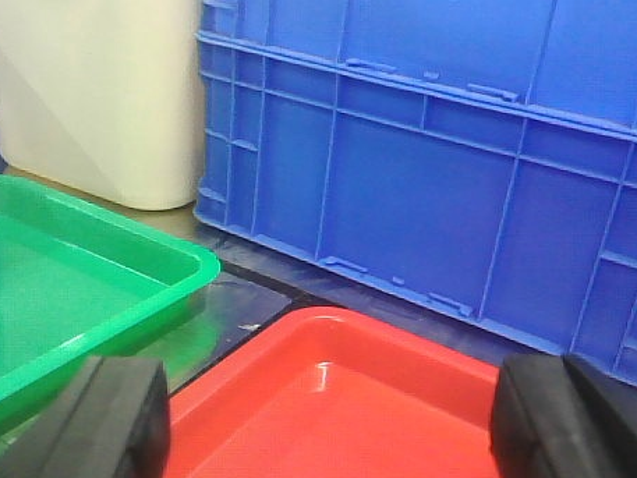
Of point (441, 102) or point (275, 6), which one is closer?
point (441, 102)

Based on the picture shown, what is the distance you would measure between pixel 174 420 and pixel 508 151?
0.262 meters

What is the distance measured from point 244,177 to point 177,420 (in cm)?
26.6

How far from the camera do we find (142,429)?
0.095 m

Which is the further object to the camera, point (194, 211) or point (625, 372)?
point (194, 211)

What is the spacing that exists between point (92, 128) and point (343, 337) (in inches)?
12.39

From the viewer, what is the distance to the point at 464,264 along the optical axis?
488mm

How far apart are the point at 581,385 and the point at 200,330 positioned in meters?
0.384

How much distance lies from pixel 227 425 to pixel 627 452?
1.003ft

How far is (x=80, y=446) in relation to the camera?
89mm

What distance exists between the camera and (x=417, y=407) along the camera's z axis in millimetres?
408

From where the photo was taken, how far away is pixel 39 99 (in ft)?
2.035

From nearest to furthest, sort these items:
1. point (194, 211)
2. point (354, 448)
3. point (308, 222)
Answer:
1. point (354, 448)
2. point (308, 222)
3. point (194, 211)

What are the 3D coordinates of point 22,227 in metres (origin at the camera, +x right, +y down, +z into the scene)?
(-0.241, -0.009, 0.573)

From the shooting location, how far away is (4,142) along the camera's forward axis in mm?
672

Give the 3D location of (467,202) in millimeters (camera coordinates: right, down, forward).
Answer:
(103, -25, 472)

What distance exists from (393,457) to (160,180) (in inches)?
13.56

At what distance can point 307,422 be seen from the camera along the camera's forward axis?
0.386m

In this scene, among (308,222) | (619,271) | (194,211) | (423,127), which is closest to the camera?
(619,271)

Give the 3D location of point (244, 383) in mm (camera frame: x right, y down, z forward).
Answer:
(-40, 80, 382)

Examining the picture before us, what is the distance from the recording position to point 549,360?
0.110 m

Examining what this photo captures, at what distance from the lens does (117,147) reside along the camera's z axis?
23.52 inches

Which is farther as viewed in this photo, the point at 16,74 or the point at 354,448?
the point at 16,74
